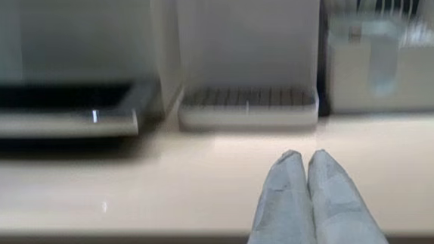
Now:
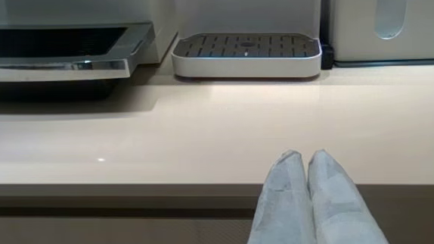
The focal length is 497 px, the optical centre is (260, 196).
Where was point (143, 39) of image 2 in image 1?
[150, 93]
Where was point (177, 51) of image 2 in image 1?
[182, 101]
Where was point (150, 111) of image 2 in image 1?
[157, 162]
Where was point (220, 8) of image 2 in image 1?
[223, 63]
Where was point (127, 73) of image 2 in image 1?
[135, 123]
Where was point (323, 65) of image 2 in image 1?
[320, 115]
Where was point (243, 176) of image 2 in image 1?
[244, 225]
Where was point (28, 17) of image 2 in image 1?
[42, 72]
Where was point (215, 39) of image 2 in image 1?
[218, 91]
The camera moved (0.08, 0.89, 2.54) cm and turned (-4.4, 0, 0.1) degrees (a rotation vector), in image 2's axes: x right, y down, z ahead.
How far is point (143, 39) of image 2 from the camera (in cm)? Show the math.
Match in image 1: (150, 93)
Lens distortion: small
Corrected for the turn = (150, 93) rotated by (4.4, 0, -0.1) degrees = (148, 53)
Parallax in y = 53 - 39 = 14 px
Pixels from centre = 53 - 196 = -143 px
Depth = (focal length * move down - pixels from centre * move ahead) / parallax = (497 * 0.89 - (-143) * 2.54) / 14 = (442.33 - (-363.22)) / 14 = 805.55 / 14 = 57.5 cm
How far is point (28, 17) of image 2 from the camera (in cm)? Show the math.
Match in image 1: (42, 72)
Lens distortion: small
Corrected for the turn = (42, 72) rotated by (4.4, 0, -0.1) degrees = (37, 31)
Parallax in y = 31 - 17 = 14 px
Pixels from centre = 31 - 196 = -165 px
Depth = (focal length * move down - pixels from centre * move ahead) / parallax = (497 * 0.89 - (-165) * 2.54) / 14 = (442.33 - (-419.1)) / 14 = 861.43 / 14 = 61.5 cm
